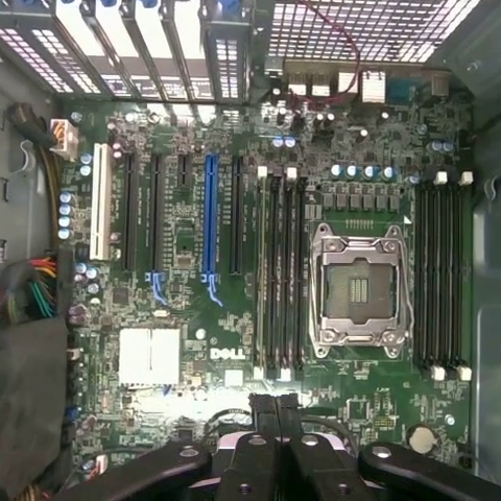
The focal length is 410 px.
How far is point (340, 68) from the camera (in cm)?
29.5
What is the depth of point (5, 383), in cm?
21.5
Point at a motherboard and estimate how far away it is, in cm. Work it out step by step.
Location: (272, 249)
Endpoints: (75, 278), (470, 278)
Apparent size = 470 − 75 = 395 px
True size ≈ 30.3 cm
Distance from the camera = focal length × true size / apparent size = 410 × 30.3 / 395 = 31.5 cm
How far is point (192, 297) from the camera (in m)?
0.315
